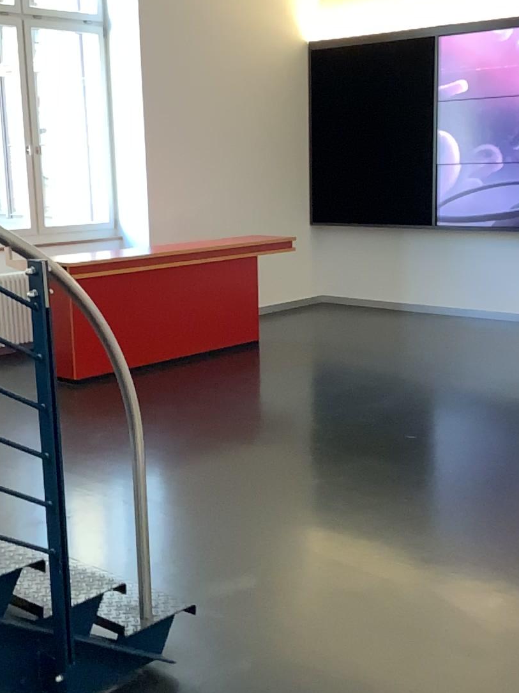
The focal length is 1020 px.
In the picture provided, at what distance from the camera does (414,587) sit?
381 cm

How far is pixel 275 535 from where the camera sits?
4.35 meters

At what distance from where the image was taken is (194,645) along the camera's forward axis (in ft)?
11.2

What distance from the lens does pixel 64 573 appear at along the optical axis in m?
2.92

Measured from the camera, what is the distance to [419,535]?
4307mm

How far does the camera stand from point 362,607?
366 centimetres

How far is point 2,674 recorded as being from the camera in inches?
109
